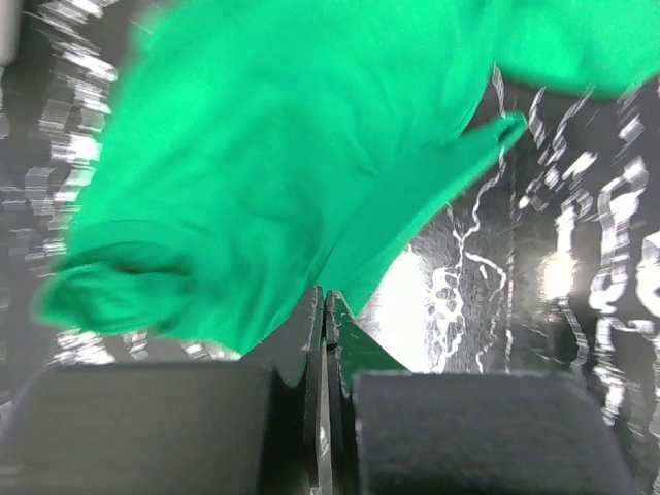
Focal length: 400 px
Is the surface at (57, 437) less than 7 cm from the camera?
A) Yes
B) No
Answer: A)
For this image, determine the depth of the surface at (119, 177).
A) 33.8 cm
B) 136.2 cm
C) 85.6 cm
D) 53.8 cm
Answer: A)
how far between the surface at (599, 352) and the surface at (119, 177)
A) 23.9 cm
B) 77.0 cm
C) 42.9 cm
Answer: C)
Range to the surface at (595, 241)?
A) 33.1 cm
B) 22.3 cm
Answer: A)
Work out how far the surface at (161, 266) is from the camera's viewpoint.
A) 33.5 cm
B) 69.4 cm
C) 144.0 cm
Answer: A)
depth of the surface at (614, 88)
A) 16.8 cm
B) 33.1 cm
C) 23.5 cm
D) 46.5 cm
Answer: B)
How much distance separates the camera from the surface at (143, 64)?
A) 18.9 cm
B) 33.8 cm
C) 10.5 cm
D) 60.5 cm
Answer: B)
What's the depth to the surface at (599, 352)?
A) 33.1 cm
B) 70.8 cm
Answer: A)
